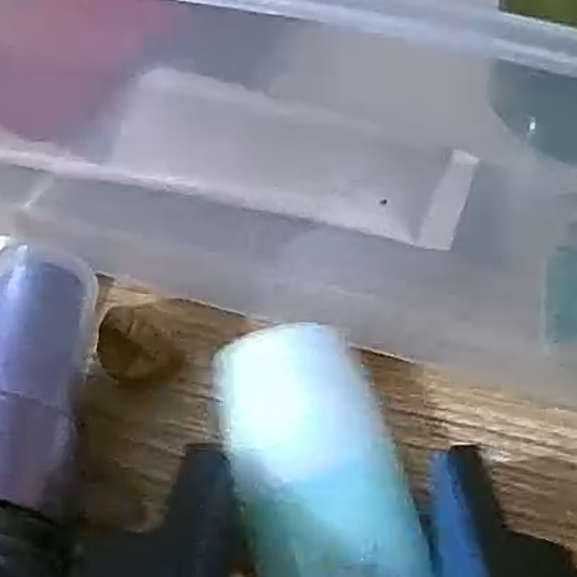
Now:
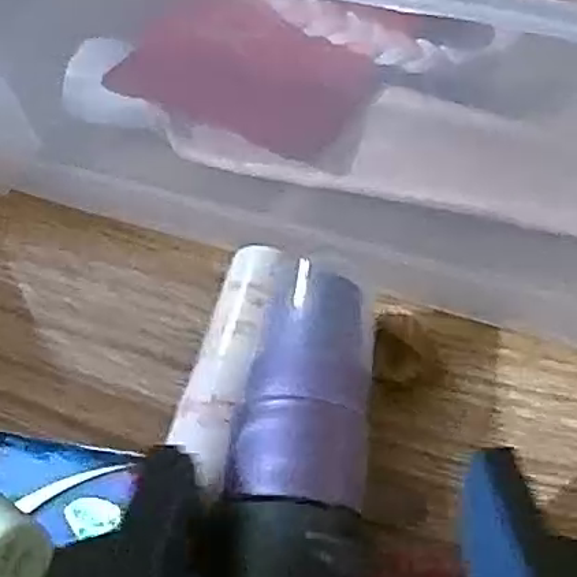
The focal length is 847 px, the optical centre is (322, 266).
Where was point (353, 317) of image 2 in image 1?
[70, 310]
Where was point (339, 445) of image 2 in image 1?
[32, 442]
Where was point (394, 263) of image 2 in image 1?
[151, 252]
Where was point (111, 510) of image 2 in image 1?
out of view
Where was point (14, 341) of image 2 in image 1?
out of view
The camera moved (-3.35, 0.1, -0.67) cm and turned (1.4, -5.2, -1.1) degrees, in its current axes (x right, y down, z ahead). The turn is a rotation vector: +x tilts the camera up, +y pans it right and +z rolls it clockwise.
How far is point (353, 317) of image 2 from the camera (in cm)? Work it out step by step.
In image 1: (70, 310)
Lens distortion: too large to triangulate
Estimated depth ~ 14.2 cm
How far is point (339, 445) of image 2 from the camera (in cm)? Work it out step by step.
In image 1: (32, 442)
Lens distortion: too large to triangulate
Estimated depth ~ 12.1 cm
